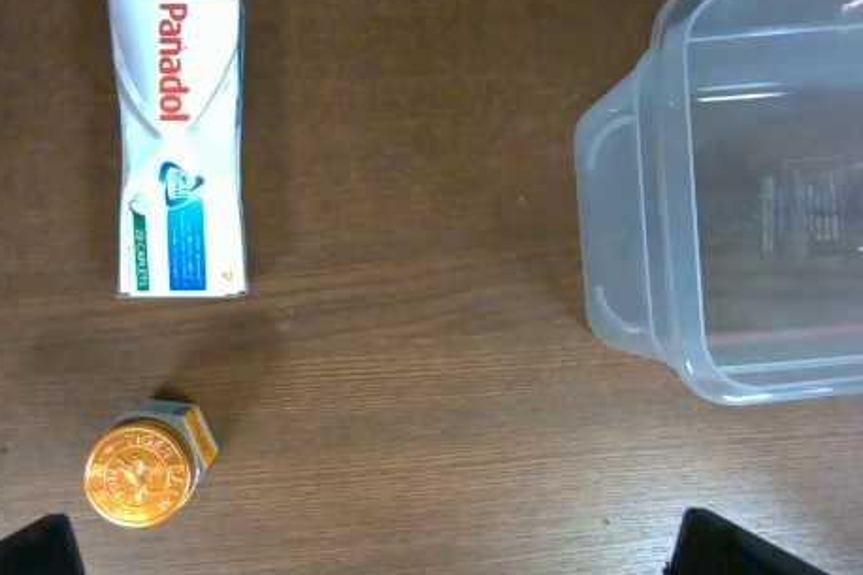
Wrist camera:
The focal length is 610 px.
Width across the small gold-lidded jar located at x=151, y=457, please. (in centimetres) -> 3.7 cm.
